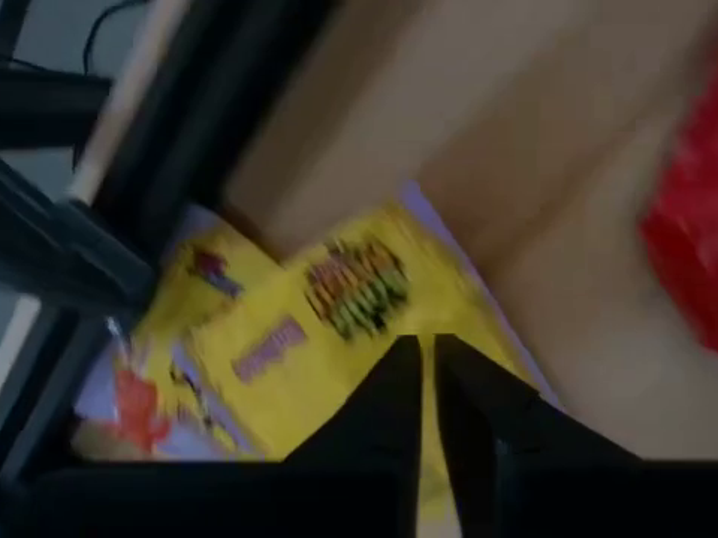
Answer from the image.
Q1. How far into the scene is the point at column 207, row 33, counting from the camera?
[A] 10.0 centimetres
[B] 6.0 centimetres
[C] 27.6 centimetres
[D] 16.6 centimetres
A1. A

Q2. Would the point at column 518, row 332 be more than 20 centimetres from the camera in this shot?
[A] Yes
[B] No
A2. B

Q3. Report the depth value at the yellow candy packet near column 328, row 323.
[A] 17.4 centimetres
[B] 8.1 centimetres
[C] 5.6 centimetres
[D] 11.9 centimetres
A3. D

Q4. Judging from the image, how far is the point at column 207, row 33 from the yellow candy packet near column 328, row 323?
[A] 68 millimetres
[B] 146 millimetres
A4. A

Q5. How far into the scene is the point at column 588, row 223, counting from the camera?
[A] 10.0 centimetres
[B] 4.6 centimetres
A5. A

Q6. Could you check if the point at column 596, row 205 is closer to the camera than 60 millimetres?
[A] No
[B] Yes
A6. A

